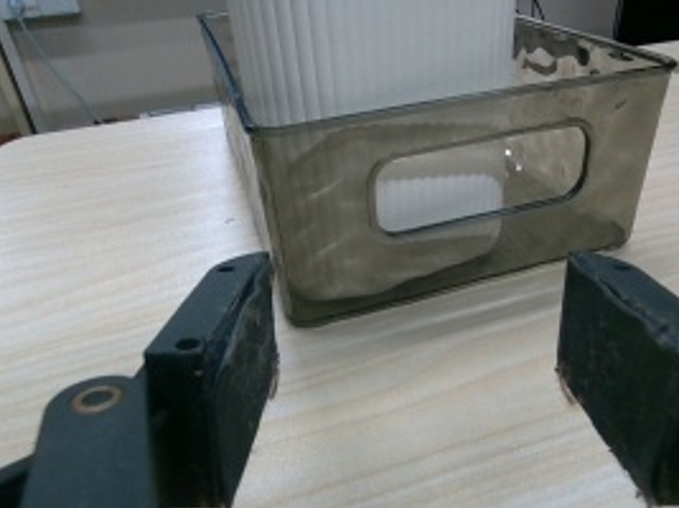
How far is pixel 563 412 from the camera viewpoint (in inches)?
6.32

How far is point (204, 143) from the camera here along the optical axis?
37.9 cm

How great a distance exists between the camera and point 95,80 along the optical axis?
1.428m

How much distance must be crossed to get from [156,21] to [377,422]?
1453 millimetres

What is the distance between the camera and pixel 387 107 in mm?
169

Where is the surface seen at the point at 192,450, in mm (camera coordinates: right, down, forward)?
(-19, 26, 74)

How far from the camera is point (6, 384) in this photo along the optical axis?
0.631 feet

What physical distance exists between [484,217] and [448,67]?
5.5cm

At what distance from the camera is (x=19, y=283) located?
0.248 meters

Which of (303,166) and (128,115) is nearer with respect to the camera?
(303,166)

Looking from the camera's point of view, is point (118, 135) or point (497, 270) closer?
point (497, 270)

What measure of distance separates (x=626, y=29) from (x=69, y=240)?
150.8 cm

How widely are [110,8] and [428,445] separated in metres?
1.478

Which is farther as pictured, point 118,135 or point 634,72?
point 118,135

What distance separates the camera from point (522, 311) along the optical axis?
20.2 centimetres

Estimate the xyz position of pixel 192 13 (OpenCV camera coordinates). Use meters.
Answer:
(-0.367, -0.602, 1.403)

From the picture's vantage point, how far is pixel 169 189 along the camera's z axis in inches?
12.57
